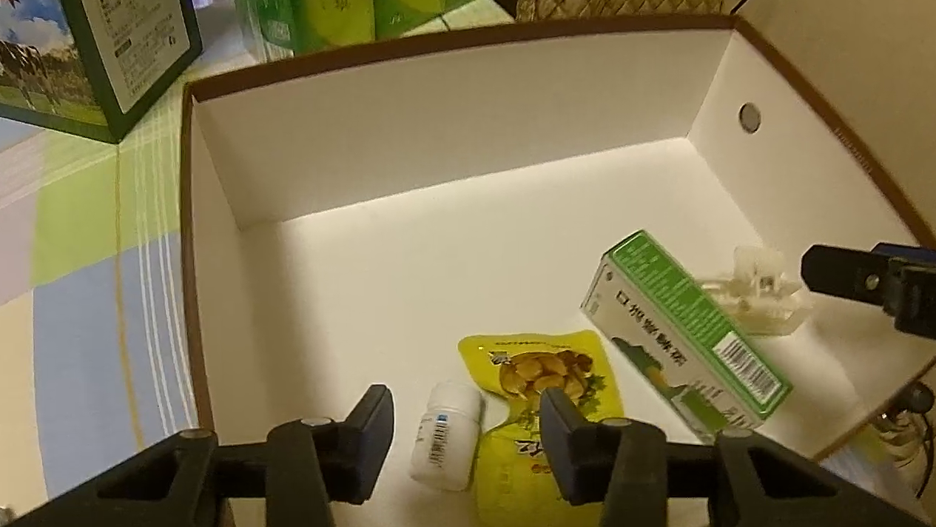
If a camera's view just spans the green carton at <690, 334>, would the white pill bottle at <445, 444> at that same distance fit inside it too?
yes
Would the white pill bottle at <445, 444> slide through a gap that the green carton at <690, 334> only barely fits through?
yes
